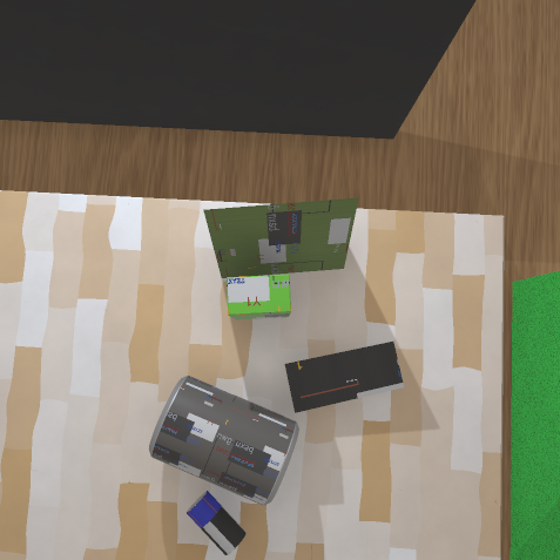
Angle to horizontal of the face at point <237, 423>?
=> 35 degrees.
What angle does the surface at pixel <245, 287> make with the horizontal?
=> 0 degrees.
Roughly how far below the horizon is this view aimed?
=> 84 degrees.
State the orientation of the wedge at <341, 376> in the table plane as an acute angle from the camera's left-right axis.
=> 12 degrees.
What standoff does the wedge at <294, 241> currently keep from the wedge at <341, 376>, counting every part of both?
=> 76 mm.
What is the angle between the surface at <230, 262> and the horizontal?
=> 72 degrees.
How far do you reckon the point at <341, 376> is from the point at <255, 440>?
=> 109 mm.
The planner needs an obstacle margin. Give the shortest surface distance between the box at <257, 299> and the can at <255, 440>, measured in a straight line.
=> 61 mm.
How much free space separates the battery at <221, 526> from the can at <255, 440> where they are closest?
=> 19 mm.
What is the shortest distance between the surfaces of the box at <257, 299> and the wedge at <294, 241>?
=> 11 mm.
